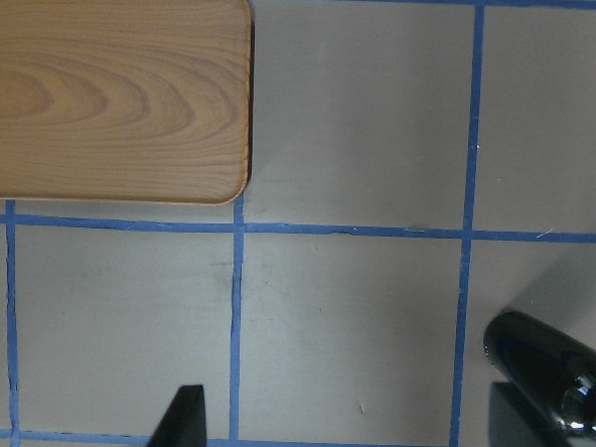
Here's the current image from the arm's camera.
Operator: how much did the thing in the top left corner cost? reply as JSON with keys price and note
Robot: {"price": null, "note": "can't tell the price from a photo"}
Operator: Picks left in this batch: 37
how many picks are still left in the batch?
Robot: There are 37 picks left in the batch.
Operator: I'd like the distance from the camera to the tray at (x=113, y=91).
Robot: 488 millimeters
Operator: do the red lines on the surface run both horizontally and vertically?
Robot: Yes, but they're blue, not red.
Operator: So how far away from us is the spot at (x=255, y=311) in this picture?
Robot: 502 millimeters
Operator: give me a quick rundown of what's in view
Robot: A grey surface is split into a grid by blue lines, with a brown wood-grain tray or board partly in view at the top left. A shiny black rounded object sits at the lower right, cut off by the frame. Two dark gripper fingertips show at the bottom edge.
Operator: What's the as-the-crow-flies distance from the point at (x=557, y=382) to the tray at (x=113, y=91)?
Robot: 491 millimeters
